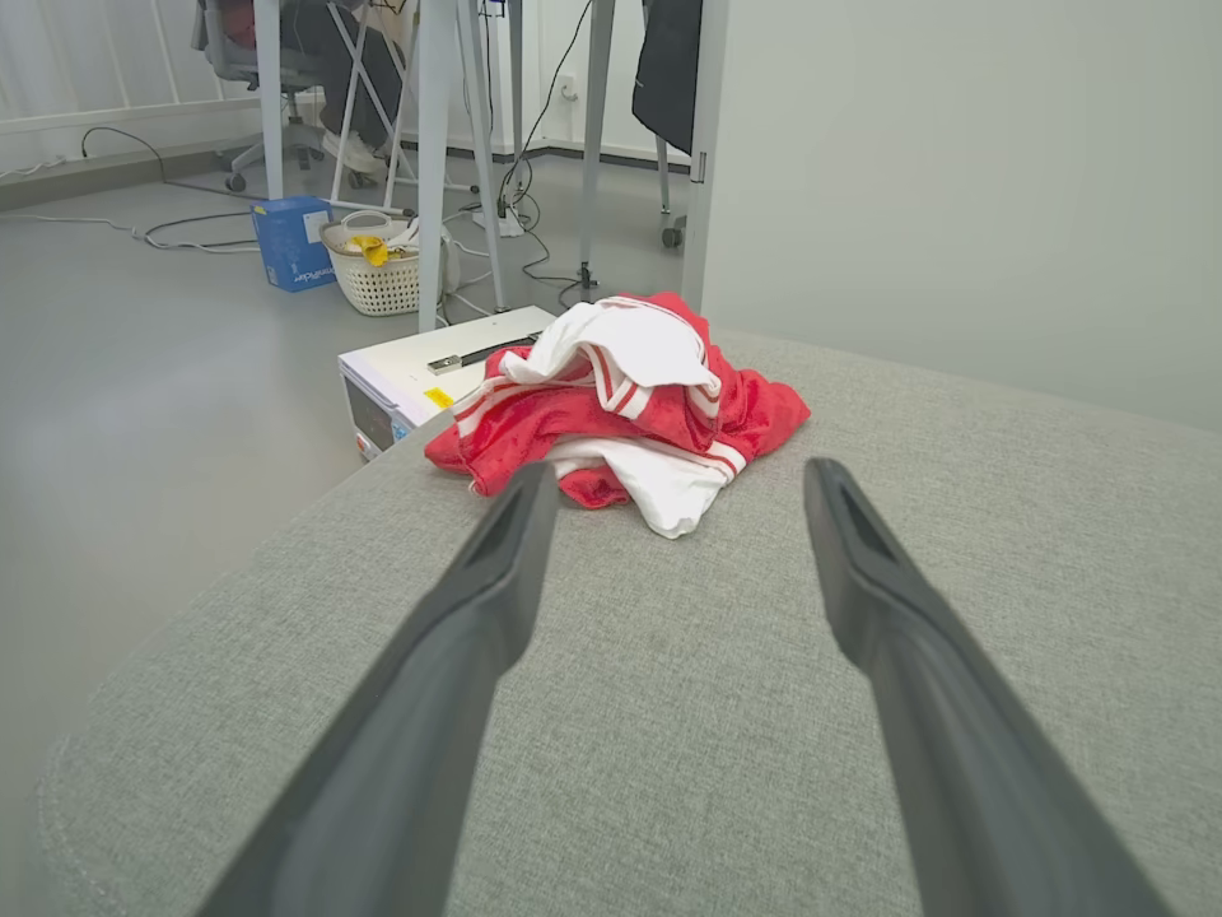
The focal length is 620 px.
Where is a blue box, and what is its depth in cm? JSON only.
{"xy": [292, 218], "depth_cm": 129.6}
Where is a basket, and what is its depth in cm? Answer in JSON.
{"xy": [382, 288], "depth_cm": 122.8}
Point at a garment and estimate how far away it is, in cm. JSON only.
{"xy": [620, 403], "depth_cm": 28.6}
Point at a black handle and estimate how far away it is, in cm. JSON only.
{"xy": [1027, 804], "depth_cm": 5.6}
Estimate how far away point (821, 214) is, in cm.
65.6
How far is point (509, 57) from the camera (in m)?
2.064
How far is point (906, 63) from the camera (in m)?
0.557
